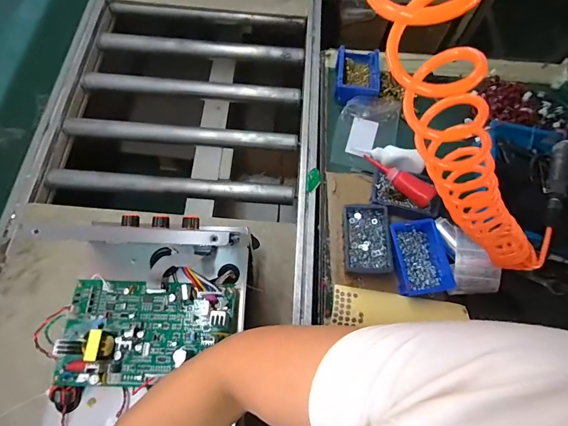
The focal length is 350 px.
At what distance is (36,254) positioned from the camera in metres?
0.73

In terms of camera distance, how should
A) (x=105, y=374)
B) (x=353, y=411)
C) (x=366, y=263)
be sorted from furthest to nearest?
(x=366, y=263) → (x=105, y=374) → (x=353, y=411)

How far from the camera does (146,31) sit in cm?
145.8

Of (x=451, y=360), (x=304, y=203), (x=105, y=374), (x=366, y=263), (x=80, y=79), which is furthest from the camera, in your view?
(x=80, y=79)

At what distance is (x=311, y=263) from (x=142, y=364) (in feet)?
1.34

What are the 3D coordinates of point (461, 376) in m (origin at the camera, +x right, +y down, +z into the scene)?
(0.083, 0.077, 0.162)

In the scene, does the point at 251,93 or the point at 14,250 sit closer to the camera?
the point at 14,250

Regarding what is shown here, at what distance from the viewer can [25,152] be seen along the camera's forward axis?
82.1cm

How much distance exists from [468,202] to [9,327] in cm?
85.0

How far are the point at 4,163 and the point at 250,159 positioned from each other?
0.89 meters

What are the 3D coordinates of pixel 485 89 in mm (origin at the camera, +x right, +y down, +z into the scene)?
(539, -330, 925)

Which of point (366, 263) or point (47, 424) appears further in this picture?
point (366, 263)

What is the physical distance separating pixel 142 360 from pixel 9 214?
564 mm

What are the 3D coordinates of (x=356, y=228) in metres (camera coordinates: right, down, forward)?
(0.155, 0.033, 0.736)

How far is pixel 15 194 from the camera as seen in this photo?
2.542ft

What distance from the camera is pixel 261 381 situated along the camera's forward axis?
26.7 centimetres

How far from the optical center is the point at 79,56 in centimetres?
94.0

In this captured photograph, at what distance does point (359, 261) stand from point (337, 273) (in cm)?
5.5

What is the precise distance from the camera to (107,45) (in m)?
1.02

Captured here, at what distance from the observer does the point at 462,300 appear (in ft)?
2.39

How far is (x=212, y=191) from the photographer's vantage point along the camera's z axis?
821 millimetres

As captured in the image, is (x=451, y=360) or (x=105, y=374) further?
(x=105, y=374)

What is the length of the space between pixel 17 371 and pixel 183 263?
491 mm
